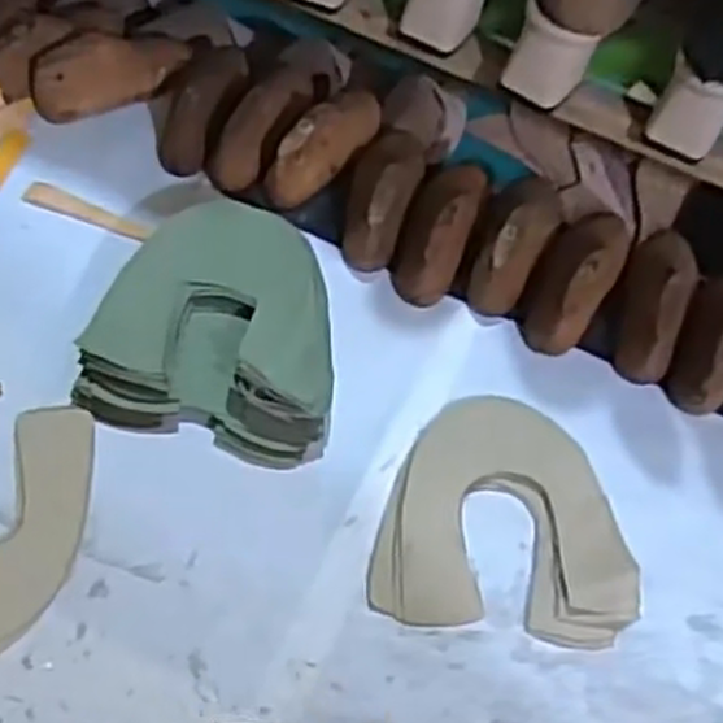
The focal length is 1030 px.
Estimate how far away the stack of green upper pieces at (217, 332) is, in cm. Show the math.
Endpoints: (223, 197), (224, 449)
Actual size ≈ 17.6 cm
Apparent size = √((224 - 223)² + (449 - 197)²) = 252 px
Depth = focal length · actual size / apparent size = 1030 · 17.6 / 252 = 71.9 cm
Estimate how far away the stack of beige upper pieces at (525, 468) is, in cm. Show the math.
Endpoints: (366, 577), (640, 579)
Actual size ≈ 18.4 cm
Apparent size = √((640 - 366)² + (579 - 577)²) = 274 px
Depth = focal length · actual size / apparent size = 1030 · 18.4 / 274 = 69.2 cm
